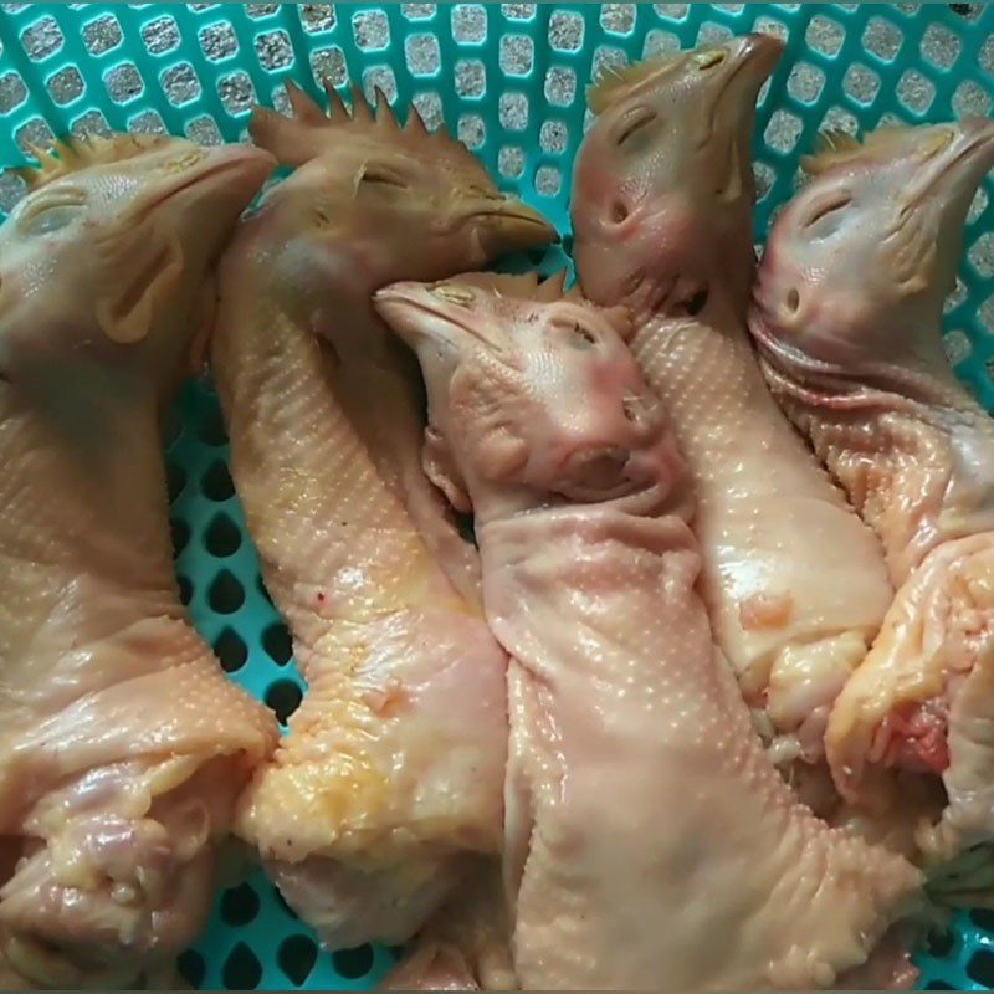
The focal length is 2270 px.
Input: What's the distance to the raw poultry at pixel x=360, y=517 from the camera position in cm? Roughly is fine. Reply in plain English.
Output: Approximately 46 cm.
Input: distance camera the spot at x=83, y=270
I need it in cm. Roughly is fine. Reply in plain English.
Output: Somewhere near 46 cm.
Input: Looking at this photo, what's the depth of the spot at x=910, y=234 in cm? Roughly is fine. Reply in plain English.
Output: 47 cm or so.
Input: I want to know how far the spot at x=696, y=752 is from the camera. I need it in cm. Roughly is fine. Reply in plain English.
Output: Maybe 43 cm.
